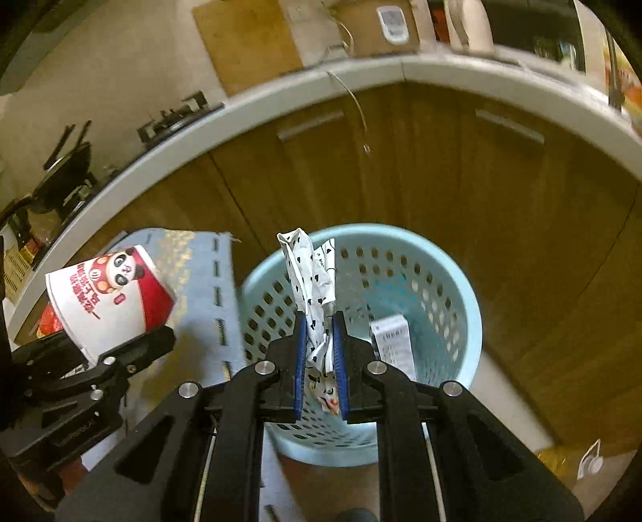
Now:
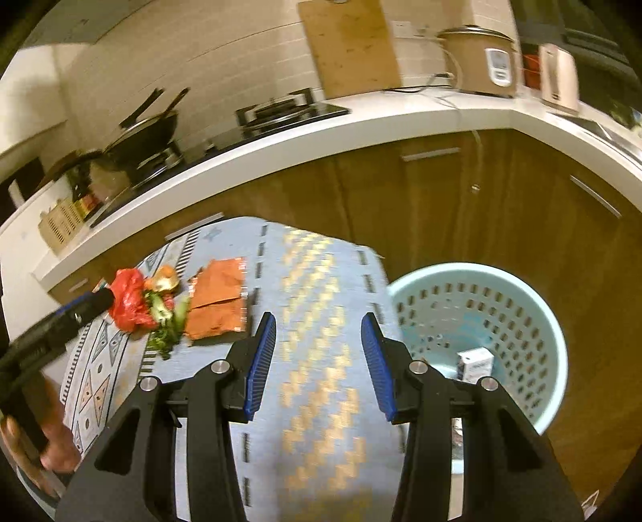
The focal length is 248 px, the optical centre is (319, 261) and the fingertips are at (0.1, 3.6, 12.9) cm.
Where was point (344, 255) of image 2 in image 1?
[202, 246]
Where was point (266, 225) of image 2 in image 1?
[151, 233]
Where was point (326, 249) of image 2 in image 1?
[187, 244]
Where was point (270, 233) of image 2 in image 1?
[152, 240]
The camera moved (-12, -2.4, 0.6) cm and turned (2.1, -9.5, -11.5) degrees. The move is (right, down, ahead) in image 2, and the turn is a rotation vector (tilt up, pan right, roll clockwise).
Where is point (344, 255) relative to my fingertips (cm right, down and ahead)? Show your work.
Same point in image 1: (202, 246)
Lens distortion: too large to triangulate
Depth ≈ 29.2 cm
Right of the camera = (x - centre x) * depth / focal length = (344 - 319) * 29.2 / 248 = 2.9 cm
Down from the camera = (y - centre y) * depth / focal length = (255 - 261) * 29.2 / 248 = -0.7 cm
Offset = (right, down, depth) - fingertips = (2.9, -0.7, 29.2) - (0.1, 3.6, 12.9) = (2.8, -4.3, 16.3) cm
Would closing now pinch that exact spot? no
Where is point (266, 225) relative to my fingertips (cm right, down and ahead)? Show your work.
Same point in image 1: (151, 233)
Lens distortion: too large to triangulate
Depth ≈ 36.9 cm
Right of the camera ≈ -8.2 cm
Down from the camera ≈ -5.5 cm
Offset = (right, down, depth) - fingertips = (-8.2, -5.5, 36.9) - (0.1, 3.6, 12.9) = (-8.3, -9.1, 24.0) cm
Would closing now pinch that exact spot? no
